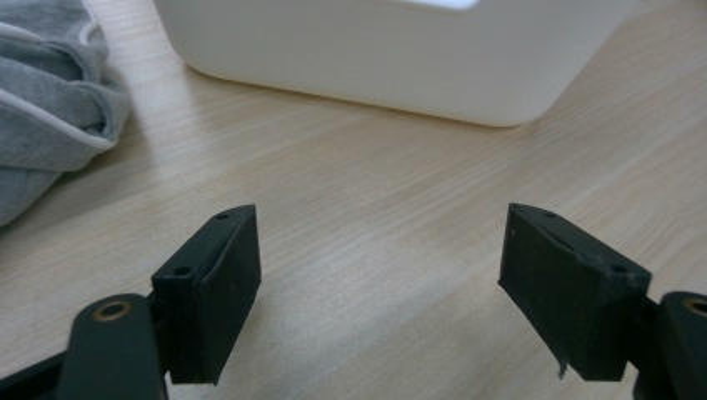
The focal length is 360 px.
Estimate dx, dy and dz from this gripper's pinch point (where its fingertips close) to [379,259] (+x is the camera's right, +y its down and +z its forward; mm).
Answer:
(-1, 13, 10)

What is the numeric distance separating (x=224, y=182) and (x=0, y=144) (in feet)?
0.20

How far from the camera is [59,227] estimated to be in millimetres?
117

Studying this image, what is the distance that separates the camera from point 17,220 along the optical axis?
0.12 meters

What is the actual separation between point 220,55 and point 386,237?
0.10 m

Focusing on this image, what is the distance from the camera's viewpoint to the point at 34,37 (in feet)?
0.37

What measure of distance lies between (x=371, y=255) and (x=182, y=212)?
0.07 metres

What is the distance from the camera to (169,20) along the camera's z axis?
5.59 inches

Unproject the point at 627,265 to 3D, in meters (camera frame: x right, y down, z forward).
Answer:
(0.051, 0.012, 0.066)

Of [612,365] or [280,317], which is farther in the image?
[280,317]

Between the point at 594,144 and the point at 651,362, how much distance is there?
139mm

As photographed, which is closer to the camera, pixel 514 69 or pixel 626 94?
pixel 514 69

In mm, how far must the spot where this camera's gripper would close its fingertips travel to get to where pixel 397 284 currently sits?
22

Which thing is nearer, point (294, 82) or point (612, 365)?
point (612, 365)

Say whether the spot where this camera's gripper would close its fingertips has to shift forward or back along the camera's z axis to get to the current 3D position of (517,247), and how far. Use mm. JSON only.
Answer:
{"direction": "back", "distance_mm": 23}

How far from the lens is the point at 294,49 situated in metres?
0.14

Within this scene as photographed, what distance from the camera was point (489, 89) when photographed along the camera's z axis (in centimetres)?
14.4

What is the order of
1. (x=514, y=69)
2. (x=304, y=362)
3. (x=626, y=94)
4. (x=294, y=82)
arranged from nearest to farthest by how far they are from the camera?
(x=304, y=362) → (x=514, y=69) → (x=294, y=82) → (x=626, y=94)

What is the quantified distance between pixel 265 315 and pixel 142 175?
71 millimetres

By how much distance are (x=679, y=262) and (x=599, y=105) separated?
91mm

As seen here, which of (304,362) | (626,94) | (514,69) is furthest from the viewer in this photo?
(626,94)

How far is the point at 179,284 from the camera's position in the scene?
0.06m

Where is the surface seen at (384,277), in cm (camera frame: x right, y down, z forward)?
(1.0, 2.6, 12.0)

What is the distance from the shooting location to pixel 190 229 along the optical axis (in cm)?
12.2

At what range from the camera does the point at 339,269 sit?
12.0 centimetres

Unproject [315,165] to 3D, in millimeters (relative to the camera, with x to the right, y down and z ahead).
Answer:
(-15, -14, 145)

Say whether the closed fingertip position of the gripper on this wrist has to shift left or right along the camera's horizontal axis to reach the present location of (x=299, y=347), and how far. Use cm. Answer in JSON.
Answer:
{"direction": "left", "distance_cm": 2.5}
